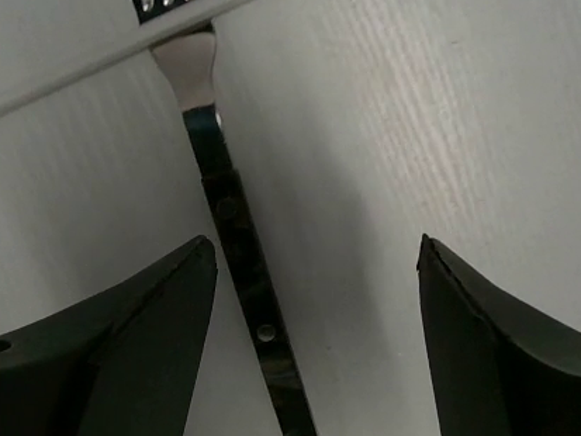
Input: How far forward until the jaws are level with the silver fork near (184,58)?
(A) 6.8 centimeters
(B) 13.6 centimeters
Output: A
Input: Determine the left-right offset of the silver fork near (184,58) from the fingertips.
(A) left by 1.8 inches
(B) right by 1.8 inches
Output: A
